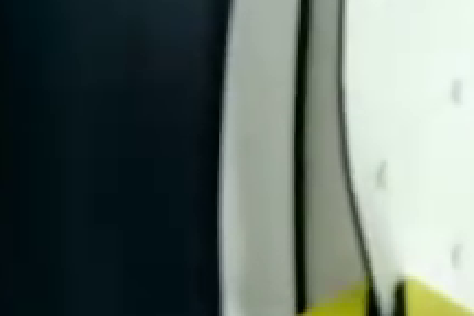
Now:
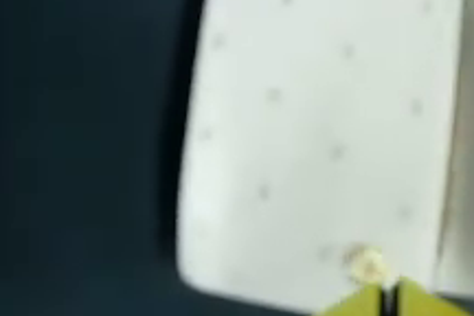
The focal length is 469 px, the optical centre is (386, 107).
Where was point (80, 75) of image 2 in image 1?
[120, 110]
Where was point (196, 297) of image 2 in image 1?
out of view
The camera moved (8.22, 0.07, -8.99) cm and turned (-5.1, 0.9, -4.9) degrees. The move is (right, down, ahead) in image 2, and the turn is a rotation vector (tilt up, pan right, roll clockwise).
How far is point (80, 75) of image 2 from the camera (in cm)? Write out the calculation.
In image 1: (120, 110)
Lens distortion: too large to triangulate
Depth: about 20.1 cm
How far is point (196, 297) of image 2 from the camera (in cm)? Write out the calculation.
In image 1: out of view, so can't triangulate
Depth: about 25.0 cm
